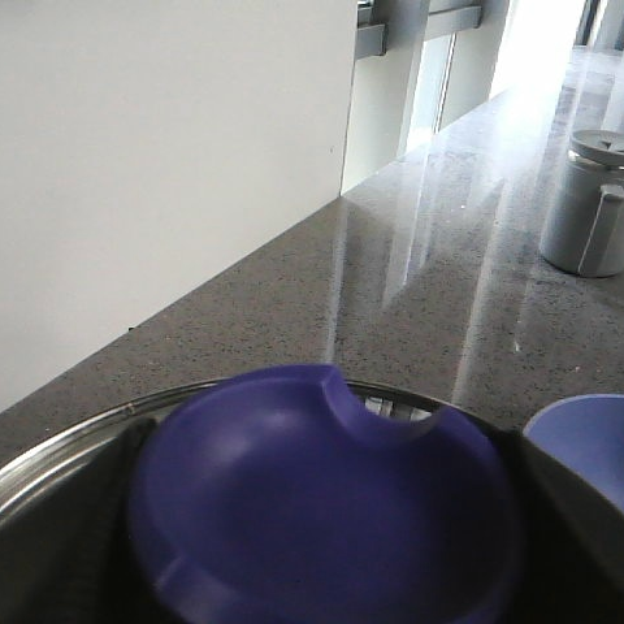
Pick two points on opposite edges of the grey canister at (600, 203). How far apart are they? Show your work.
Physical span ≈ 14.1 cm
Edge pixels: (579, 275), (621, 134)
Span in pixels = √((621 - 579)² + (275 - 134)²) = 147 px
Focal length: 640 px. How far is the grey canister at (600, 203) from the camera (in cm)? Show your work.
Distance = focal length × physical span / span in pixels = 640 × 14.1 / 147 = 61.4 cm
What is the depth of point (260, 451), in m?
0.10
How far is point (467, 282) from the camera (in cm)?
59.3
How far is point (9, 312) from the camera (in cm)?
36.9
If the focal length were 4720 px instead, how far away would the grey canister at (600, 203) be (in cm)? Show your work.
Distance = focal length × physical span / span in pixels = 4720 × 14.1 / 147 = 452.7 cm
